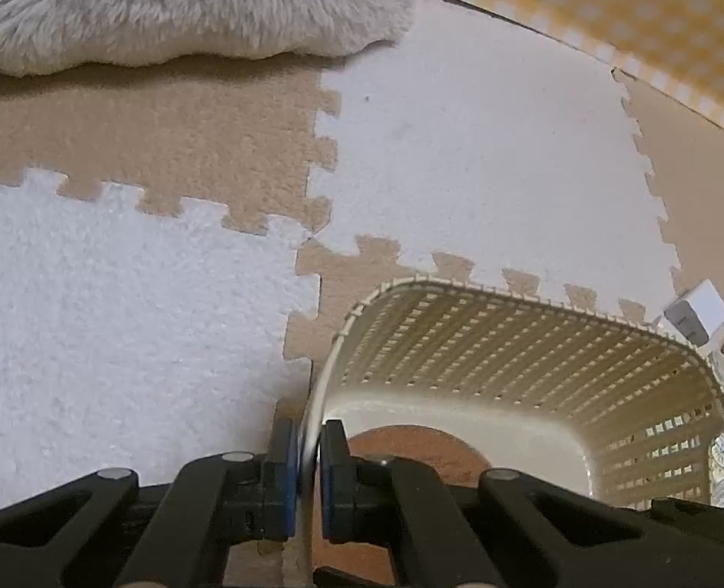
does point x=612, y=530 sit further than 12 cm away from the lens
no
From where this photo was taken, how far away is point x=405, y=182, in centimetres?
34.4
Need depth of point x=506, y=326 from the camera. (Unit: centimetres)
22.3
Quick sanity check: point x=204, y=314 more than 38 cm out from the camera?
no
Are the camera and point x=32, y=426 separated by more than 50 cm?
no
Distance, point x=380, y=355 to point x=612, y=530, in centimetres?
16.8
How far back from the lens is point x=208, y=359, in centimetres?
25.6
